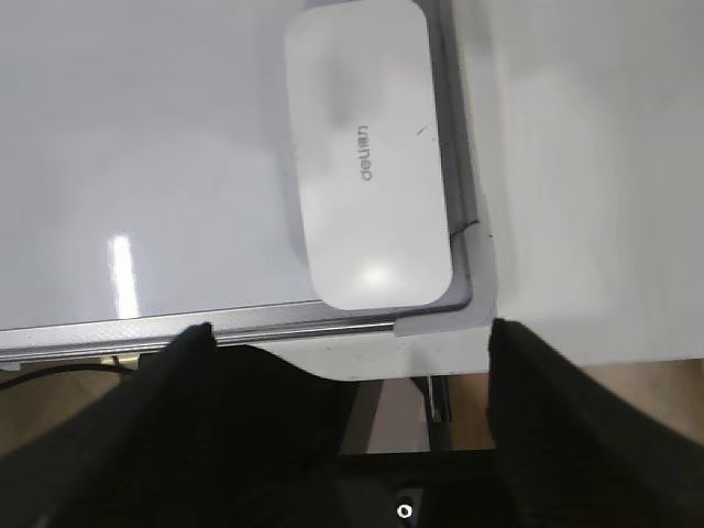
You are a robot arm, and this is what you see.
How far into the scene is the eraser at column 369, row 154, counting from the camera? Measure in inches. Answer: ~8.9 in
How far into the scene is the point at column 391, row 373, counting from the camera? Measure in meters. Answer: ~0.278 m
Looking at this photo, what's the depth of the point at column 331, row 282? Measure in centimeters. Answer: ~23.6 cm
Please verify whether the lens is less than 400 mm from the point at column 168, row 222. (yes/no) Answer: Yes
